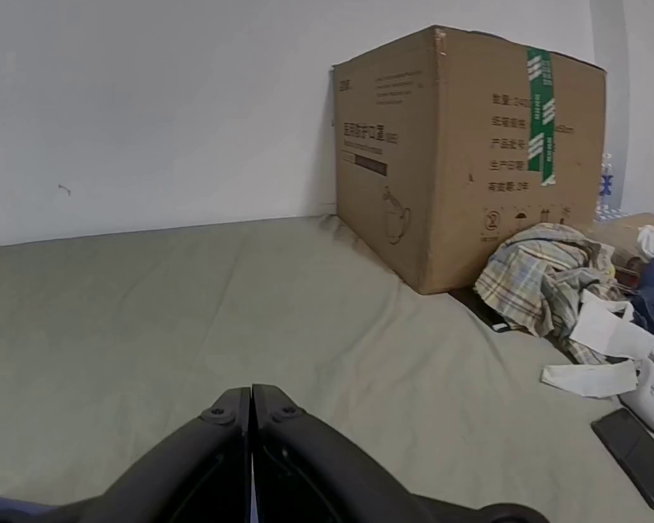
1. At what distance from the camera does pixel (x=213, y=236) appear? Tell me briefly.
Its depth is about 98.6 cm.
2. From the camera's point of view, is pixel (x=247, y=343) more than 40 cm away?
Yes
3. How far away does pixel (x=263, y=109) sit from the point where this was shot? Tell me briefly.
Pixel (x=263, y=109) sits about 103.4 cm away.
